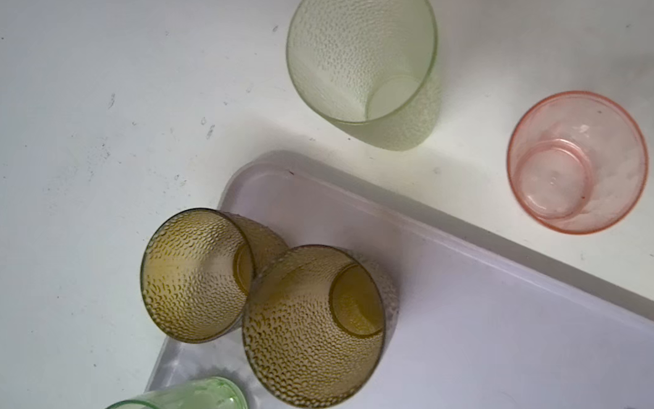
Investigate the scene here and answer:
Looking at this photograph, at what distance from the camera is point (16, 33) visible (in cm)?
45.2

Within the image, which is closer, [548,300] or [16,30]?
[548,300]

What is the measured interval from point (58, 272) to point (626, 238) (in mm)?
453

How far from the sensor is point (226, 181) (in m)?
0.363

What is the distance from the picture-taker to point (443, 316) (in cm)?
28.9

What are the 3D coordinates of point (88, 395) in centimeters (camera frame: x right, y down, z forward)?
(-18.4, 14.3, 38.8)

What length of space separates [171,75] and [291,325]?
0.771 feet

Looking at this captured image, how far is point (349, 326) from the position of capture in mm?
309

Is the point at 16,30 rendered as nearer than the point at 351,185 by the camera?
No

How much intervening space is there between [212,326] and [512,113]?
0.245 meters

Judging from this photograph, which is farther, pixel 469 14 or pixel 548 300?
pixel 469 14

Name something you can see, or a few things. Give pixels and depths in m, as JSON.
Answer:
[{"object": "tray", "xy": [535, 345], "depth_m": 0.265}]

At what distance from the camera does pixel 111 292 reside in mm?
390

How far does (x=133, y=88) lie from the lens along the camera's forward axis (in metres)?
0.402

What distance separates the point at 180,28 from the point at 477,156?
0.900 feet

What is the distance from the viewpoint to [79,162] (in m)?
0.413

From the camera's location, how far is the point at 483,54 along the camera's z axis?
0.296m

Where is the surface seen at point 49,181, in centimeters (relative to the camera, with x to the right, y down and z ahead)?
(-23.1, -1.9, 42.2)
